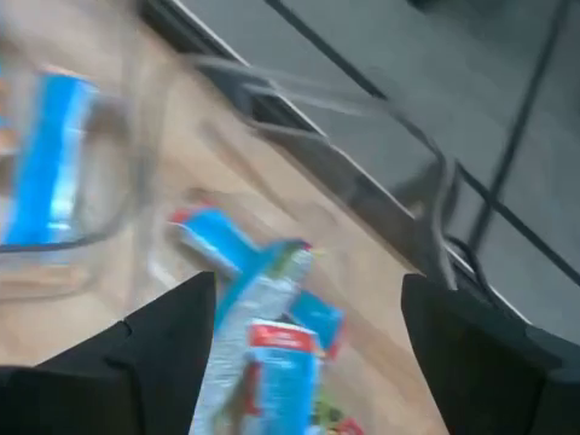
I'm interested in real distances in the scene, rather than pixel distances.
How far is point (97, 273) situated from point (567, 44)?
3.806 meters

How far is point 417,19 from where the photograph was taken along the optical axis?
2.259 m

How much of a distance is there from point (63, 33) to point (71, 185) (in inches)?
5.56

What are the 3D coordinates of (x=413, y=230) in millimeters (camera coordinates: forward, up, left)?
(330, -11, -102)

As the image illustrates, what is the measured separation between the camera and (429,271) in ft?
1.084

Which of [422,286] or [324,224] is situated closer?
[422,286]

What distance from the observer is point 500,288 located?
1618mm

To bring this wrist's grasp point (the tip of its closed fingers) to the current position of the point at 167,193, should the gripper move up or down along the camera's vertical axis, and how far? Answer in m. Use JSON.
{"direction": "up", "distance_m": 0.035}

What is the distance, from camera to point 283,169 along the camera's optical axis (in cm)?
31.6

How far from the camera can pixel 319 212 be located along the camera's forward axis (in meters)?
0.315

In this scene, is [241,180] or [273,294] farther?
[241,180]

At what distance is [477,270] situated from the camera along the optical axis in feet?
1.100

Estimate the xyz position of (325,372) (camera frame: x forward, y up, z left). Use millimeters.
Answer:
(260, -102, -23)

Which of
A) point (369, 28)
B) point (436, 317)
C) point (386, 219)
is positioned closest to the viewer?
point (436, 317)

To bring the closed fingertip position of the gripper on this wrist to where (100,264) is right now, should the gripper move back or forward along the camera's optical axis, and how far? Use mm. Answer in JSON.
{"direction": "forward", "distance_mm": 117}

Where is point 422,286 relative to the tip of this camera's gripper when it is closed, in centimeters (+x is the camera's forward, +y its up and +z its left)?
(-1.1, 0.2, -2.6)

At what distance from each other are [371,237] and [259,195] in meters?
0.101

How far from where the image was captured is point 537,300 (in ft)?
5.524

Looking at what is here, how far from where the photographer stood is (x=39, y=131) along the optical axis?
0.213 meters

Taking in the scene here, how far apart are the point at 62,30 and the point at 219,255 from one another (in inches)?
7.99

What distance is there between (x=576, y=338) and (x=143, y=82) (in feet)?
6.614

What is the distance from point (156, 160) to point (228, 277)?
0.098 metres

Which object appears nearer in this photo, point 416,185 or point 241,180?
point 241,180

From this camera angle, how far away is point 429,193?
1.064 feet

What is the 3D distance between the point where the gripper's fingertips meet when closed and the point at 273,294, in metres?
0.107

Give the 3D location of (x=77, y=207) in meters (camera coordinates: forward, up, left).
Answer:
(0.229, 0.006, 0.126)

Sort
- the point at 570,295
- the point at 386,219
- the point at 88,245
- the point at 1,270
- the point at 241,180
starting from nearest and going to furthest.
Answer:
the point at 1,270 < the point at 88,245 < the point at 241,180 < the point at 386,219 < the point at 570,295
